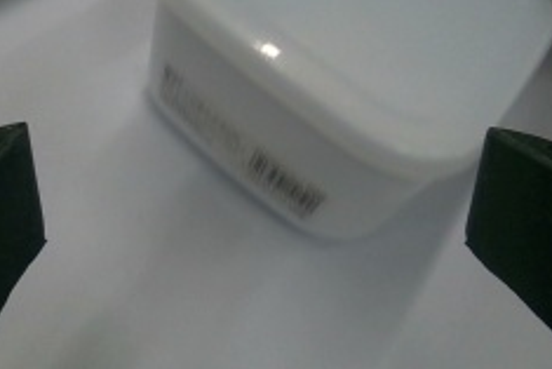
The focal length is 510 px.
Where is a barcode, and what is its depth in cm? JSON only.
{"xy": [301, 196], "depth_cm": 16.7}
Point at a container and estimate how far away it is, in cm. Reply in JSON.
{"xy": [358, 29], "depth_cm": 15.4}
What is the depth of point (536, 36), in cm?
17.4
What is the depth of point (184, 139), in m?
0.19
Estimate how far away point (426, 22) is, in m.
0.17
